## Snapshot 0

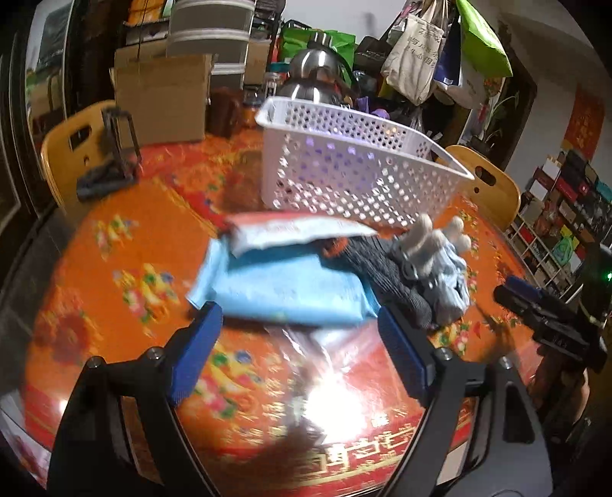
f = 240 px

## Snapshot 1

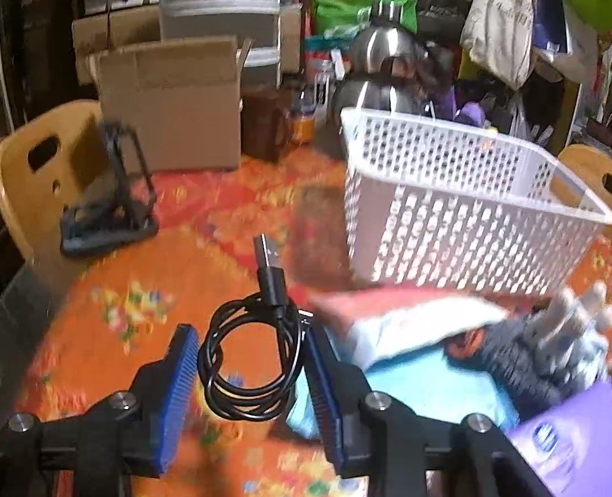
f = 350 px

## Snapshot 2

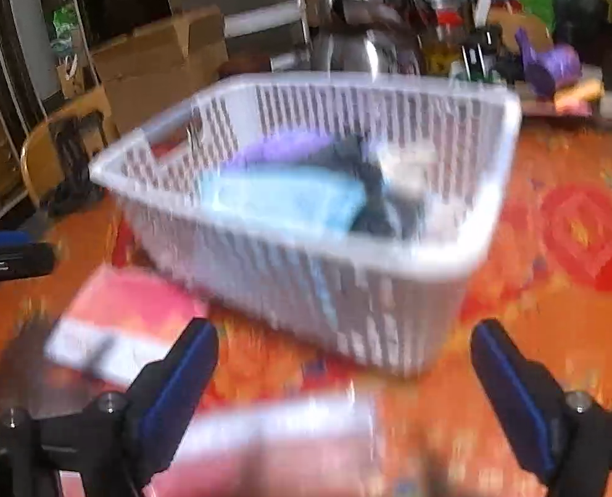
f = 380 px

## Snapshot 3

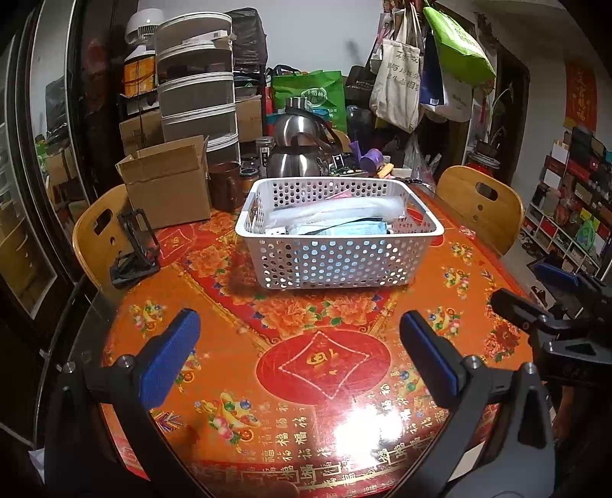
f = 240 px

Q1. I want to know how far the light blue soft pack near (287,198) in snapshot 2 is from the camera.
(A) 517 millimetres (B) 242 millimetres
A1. B

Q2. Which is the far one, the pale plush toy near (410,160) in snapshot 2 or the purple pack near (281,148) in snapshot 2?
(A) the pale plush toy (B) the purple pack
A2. B

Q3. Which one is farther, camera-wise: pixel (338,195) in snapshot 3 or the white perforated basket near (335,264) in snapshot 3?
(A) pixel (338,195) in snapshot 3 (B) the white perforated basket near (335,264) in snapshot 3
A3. A

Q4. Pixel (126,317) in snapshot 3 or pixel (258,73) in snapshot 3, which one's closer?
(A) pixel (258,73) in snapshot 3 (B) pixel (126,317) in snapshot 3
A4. B

